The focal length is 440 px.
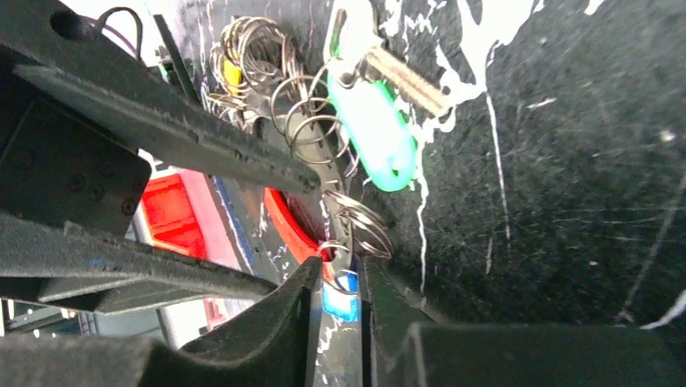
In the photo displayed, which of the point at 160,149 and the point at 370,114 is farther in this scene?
the point at 160,149

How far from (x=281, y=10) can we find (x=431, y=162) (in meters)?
0.10

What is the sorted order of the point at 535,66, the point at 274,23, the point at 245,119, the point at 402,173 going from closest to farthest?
the point at 535,66 < the point at 402,173 < the point at 274,23 < the point at 245,119

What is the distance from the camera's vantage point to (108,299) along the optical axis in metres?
0.16

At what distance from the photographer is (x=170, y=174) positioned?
0.80m

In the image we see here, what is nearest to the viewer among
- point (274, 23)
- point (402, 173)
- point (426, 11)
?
point (426, 11)

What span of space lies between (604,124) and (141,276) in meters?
0.12

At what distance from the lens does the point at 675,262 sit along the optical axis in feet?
0.20

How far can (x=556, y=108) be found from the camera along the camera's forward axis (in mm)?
74

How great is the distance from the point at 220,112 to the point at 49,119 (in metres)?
0.19

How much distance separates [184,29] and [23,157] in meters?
0.27

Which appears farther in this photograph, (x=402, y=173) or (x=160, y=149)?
(x=160, y=149)

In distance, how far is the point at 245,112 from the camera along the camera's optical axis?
24.7 centimetres

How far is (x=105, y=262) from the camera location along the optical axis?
0.12 meters

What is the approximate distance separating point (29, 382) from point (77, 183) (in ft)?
0.46

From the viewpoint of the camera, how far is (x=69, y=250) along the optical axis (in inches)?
4.43

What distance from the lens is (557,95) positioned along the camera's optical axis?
0.07 m

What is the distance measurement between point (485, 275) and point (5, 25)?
133mm

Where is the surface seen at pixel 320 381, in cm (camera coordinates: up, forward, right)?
(-12.1, 27.3, -1.4)

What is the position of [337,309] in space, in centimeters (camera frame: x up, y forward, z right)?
(-5.2, 19.2, -0.2)

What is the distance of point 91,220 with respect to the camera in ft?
0.52

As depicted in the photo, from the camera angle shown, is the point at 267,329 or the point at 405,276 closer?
the point at 267,329

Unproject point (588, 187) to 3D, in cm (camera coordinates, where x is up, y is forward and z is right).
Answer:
(0.1, 7.2, 4.2)
